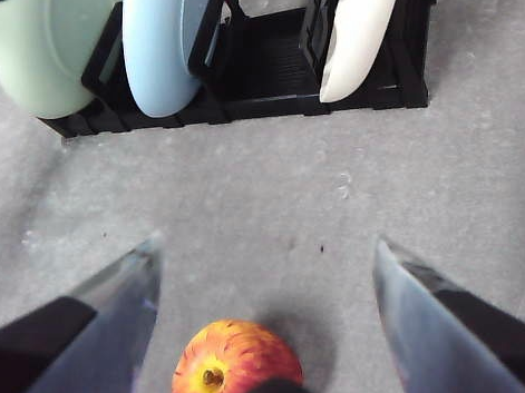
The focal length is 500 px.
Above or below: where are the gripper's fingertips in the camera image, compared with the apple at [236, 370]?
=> Above.
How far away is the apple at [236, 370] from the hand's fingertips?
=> 16.6 cm.
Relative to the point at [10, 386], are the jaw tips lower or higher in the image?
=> Higher.
